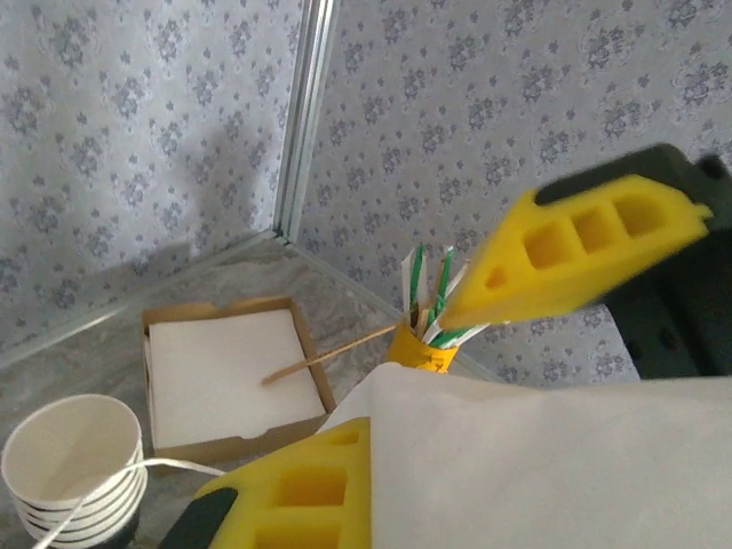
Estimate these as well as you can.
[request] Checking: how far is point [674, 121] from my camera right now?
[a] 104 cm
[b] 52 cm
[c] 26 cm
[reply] [b] 52 cm
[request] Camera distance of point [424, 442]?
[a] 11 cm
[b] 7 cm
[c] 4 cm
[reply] [b] 7 cm
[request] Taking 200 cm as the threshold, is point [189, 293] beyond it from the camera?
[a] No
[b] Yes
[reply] [a] No
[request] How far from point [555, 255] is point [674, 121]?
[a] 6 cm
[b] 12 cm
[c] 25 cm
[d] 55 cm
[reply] [d] 55 cm
